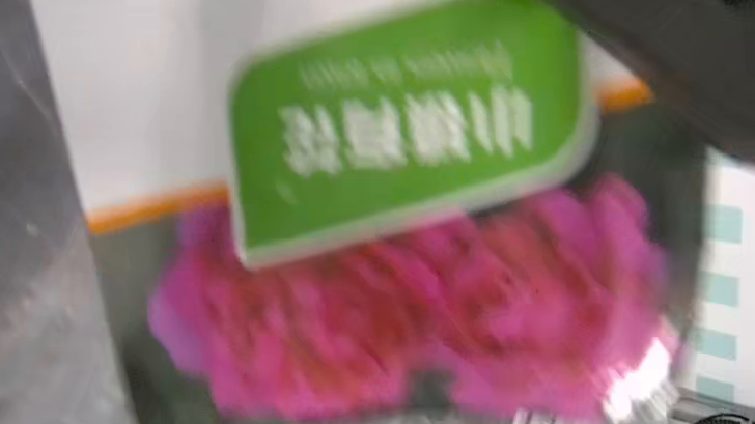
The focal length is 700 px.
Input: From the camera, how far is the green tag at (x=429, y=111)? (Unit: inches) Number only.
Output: 4.2
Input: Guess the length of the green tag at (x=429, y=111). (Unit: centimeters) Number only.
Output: 5.5
